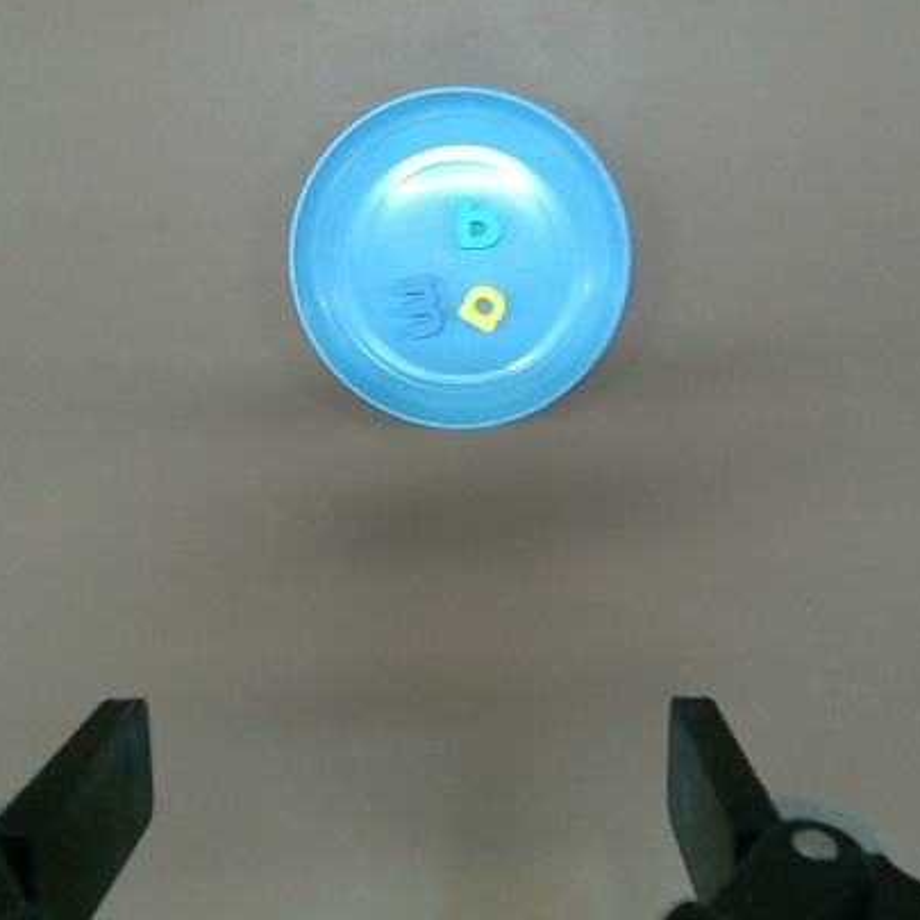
the blue plate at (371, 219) target offset from the fingertips:
4.8 cm to the left, 12.8 cm up, 37.0 cm forward
